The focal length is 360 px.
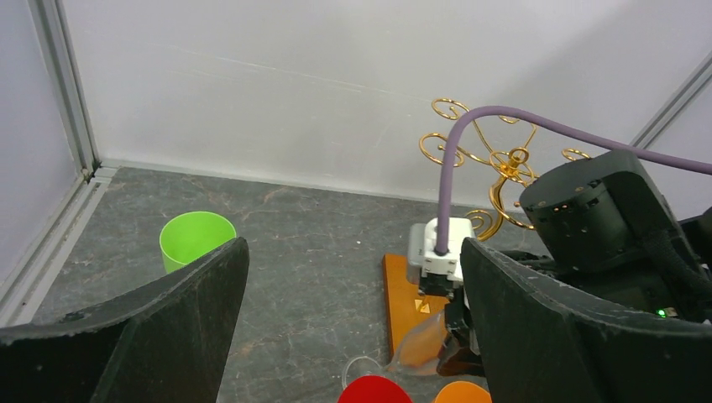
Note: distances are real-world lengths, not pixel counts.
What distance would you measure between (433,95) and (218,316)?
692 millimetres

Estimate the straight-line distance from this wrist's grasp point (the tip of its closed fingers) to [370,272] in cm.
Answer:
52.8

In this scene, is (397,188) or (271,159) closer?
(271,159)

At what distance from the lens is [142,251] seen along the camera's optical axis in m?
0.573

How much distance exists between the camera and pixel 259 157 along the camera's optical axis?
769mm

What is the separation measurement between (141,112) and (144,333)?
2.370ft

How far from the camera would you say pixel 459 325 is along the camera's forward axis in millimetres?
264

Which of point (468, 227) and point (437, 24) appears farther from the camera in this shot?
point (437, 24)

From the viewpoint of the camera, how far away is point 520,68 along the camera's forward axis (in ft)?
2.343

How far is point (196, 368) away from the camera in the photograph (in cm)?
10.0

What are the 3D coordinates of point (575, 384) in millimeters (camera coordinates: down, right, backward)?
(36, 42, -71)

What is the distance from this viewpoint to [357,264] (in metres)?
0.674

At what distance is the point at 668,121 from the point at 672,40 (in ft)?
0.612

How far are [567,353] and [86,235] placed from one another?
68.5 centimetres

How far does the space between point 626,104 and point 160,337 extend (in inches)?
39.44

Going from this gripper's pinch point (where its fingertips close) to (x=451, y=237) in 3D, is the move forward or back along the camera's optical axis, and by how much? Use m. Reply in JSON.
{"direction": "forward", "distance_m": 0.101}

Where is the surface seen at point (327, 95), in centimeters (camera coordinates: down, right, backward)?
(-20.7, -6.7, -69.9)

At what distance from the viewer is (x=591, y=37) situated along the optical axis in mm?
691

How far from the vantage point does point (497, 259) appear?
115 millimetres

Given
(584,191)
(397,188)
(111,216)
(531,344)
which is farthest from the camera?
(397,188)

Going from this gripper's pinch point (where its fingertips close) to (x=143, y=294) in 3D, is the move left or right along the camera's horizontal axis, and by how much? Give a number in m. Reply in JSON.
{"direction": "left", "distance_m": 0.052}

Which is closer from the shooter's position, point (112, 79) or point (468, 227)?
point (468, 227)

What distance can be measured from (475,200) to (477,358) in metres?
0.675

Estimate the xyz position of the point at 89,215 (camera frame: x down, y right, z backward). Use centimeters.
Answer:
(2.1, -45.1, -59.5)

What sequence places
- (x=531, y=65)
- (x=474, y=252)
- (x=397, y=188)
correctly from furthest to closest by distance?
(x=397, y=188), (x=531, y=65), (x=474, y=252)

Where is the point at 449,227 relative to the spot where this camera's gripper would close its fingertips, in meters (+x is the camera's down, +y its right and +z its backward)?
(-0.001, 0.064, -0.108)

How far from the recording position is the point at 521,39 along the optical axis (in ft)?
2.218
